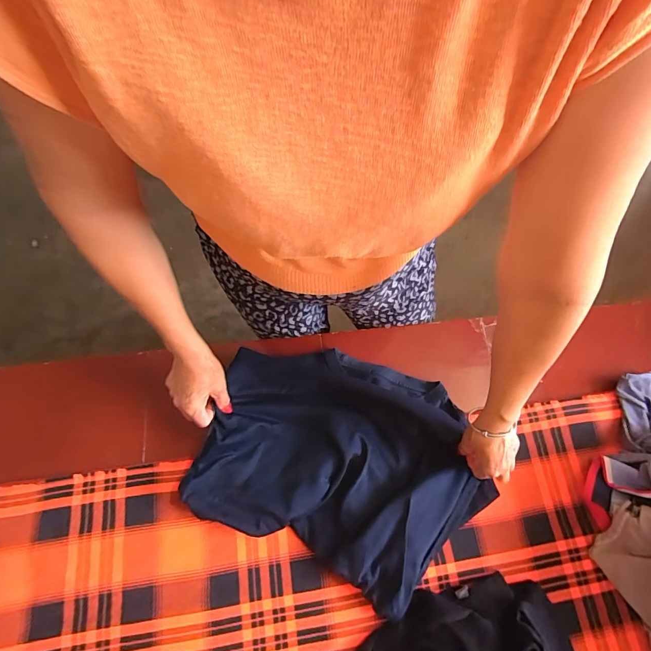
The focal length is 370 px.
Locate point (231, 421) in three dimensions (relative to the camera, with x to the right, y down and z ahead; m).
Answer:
(-0.138, 0.147, 0.561)

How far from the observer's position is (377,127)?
224 millimetres

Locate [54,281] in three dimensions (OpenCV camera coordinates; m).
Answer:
(-0.929, -0.145, 1.369)

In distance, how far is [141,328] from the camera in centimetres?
122.3

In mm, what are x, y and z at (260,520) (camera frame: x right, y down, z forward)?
(-89, 276, 513)

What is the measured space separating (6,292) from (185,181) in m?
1.42

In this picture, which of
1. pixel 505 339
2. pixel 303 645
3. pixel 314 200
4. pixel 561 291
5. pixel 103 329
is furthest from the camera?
pixel 103 329

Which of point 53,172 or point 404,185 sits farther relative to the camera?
point 53,172

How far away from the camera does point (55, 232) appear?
146.1 centimetres

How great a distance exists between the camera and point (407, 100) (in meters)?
0.21

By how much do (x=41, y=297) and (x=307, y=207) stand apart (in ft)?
4.67

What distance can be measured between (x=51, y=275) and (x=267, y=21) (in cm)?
149.6

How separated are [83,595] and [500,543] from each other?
60.3 cm

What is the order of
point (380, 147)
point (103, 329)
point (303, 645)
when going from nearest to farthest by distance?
point (380, 147) → point (303, 645) → point (103, 329)

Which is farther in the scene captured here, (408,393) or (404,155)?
(408,393)

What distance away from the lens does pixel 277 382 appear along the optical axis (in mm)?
596

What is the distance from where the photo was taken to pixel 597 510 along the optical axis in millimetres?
508

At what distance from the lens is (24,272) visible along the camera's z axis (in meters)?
1.36

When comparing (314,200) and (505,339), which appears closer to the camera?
(314,200)

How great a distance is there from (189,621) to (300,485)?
0.23 m

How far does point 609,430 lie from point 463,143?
1.960 feet

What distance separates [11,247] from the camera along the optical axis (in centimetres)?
141.2

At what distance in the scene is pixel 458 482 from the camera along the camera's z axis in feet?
1.77
